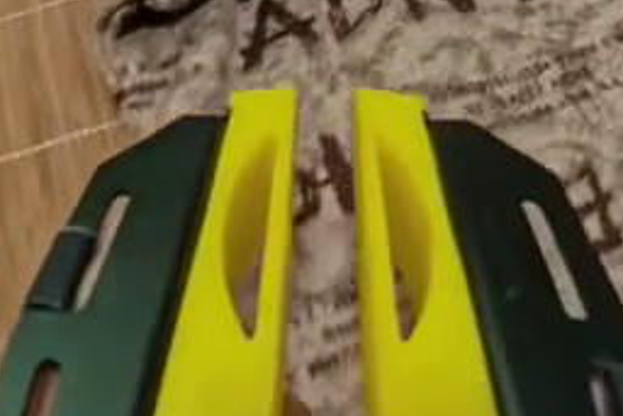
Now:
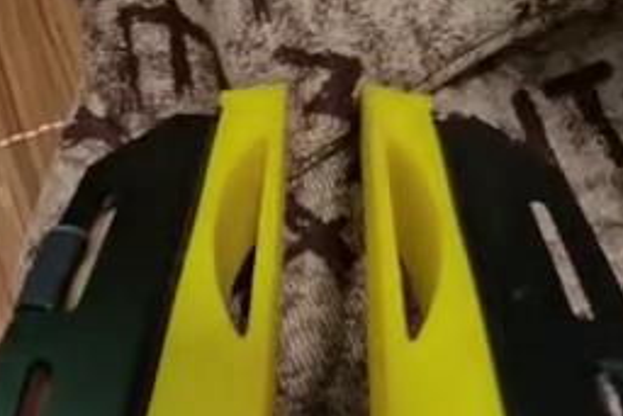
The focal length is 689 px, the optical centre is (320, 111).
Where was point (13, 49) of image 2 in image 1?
out of view
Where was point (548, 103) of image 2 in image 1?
out of view
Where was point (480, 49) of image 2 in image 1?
out of view
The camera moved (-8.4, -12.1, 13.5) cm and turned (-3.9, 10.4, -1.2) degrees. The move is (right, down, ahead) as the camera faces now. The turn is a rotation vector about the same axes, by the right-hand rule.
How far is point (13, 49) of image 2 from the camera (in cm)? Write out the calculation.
In image 1: out of view, so can't triangulate
Estimated depth ≈ 26.5 cm
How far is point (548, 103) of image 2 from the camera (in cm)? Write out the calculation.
In image 1: out of view, so can't triangulate
Estimated depth ≈ 29.9 cm
